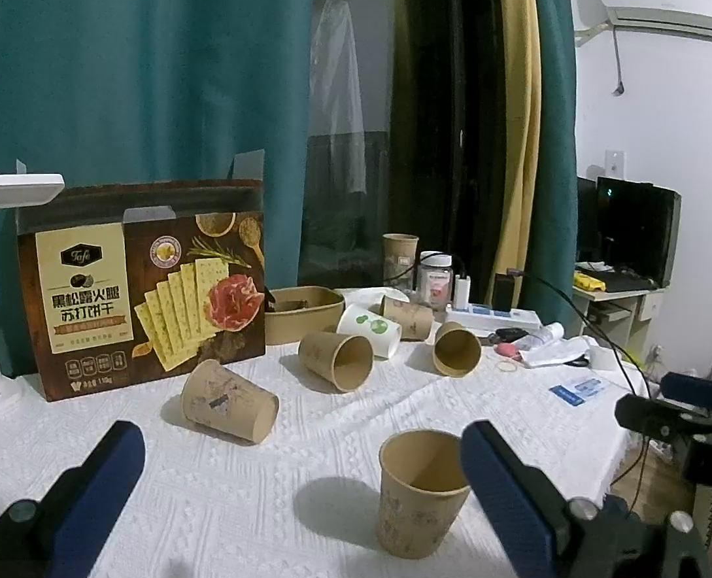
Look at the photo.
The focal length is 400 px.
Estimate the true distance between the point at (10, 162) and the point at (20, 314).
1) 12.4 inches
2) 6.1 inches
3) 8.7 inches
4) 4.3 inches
3)
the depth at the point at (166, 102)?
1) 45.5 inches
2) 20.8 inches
2)
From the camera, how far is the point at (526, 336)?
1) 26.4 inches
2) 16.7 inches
1)
